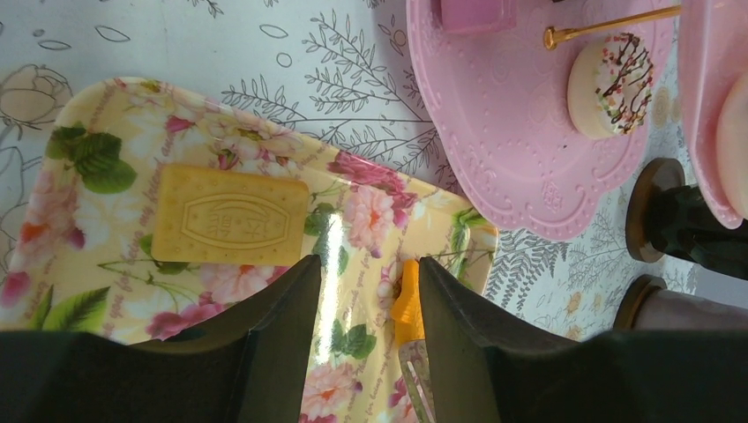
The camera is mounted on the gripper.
If the camera swivels sideways, in which direction, right or left, is the yellow biscuit lost before it is ever centred?
1. left
2. right
Answer: 2
Is a small rightward camera yaw a good way to centre the yellow biscuit?
1. no
2. yes
Answer: 1
If the floral tray at (86, 284) gets towed away from the middle of the image, which side goes first, right or left?
1. right
2. left
Answer: 2
